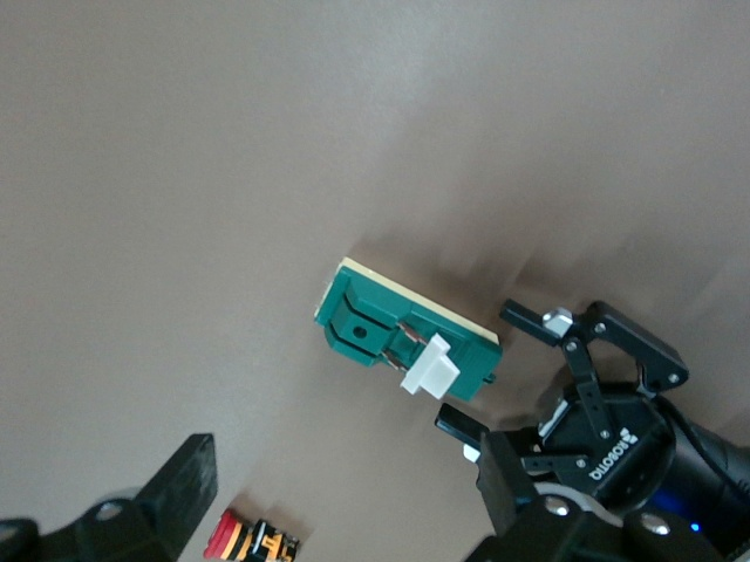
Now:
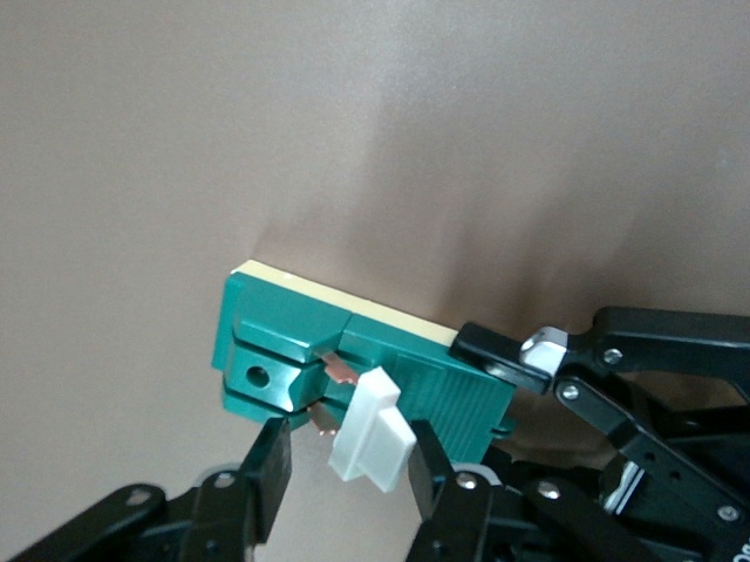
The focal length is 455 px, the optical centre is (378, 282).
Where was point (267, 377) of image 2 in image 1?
[365, 333]
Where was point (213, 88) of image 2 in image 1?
[345, 149]
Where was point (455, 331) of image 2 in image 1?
[468, 319]
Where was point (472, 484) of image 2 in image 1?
on the gripper
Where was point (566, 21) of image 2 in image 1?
[563, 156]
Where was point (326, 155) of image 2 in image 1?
[409, 202]
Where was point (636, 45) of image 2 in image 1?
[597, 176]
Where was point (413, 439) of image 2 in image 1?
[453, 374]
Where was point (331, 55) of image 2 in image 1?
[425, 146]
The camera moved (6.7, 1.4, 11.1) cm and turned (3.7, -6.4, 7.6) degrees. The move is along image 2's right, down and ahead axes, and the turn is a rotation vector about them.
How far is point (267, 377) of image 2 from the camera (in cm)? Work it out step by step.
Match in image 1: (365, 333)
Lens distortion: small
With the camera's turn undone = (365, 333) rotated by (-3.7, 6.4, -7.6) degrees = (425, 361)
Disparity in x = 425 - 267 = 158 px
Pixels from centre = 425 - 378 = 47 px
Depth = (focal length · move right - pixels from centre · move ahead) / disparity = (455 · 6.7 - 47 · 11.1) / 158 = (3048.5 - 521.7) / 158 = 2526.8 / 158 = 16.0 cm
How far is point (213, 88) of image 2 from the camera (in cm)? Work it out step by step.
Match in image 1: (345, 149)
Lens distortion: small
With the camera's turn undone = (345, 149) rotated by (-3.7, 6.4, -7.6) degrees = (381, 183)
Disparity in x = 381 - 213 = 168 px
Pixels from centre = 381 - 378 = 3 px
Depth = (focal length · move right - pixels from centre · move ahead) / disparity = (455 · 6.7 - 3 · 11.1) / 168 = (3048.5 - 33.3) / 168 = 3015.2 / 168 = 17.9 cm
